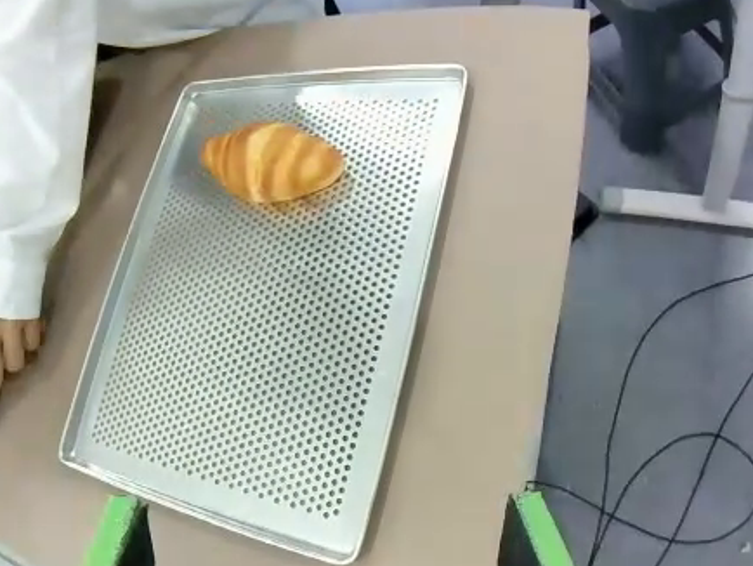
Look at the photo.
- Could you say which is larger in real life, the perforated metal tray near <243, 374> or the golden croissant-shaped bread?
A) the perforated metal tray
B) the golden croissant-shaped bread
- A
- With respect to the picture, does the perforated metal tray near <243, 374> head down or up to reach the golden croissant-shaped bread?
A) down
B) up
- B
